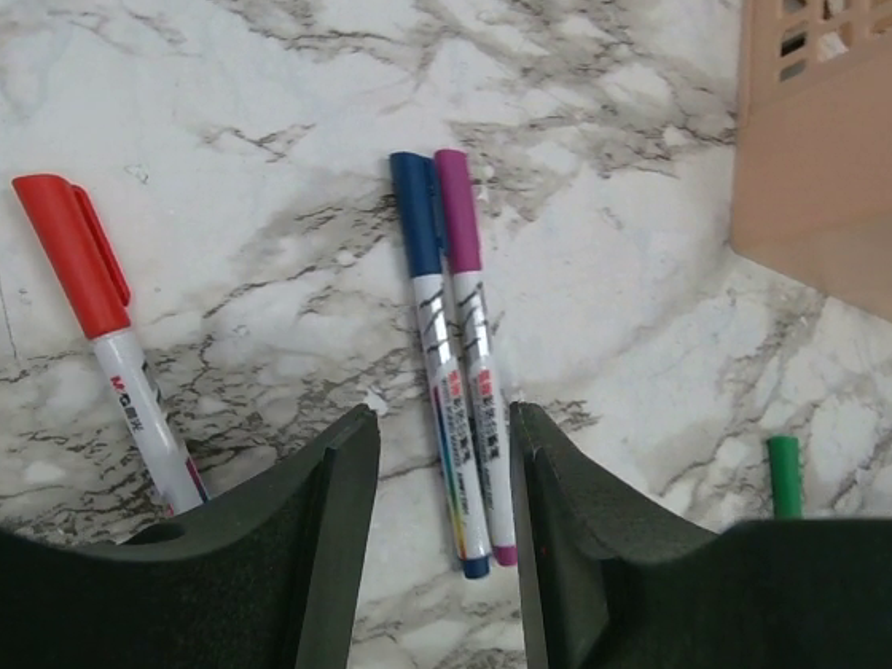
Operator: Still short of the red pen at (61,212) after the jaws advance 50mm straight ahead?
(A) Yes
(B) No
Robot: B
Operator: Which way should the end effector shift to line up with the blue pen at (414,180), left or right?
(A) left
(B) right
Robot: A
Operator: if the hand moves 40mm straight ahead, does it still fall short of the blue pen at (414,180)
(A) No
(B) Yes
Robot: B
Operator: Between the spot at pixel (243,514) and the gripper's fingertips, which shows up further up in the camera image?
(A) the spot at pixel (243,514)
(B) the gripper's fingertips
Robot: B
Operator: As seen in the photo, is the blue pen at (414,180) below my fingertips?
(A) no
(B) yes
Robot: A
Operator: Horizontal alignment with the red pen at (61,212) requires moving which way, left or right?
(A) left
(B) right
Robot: A
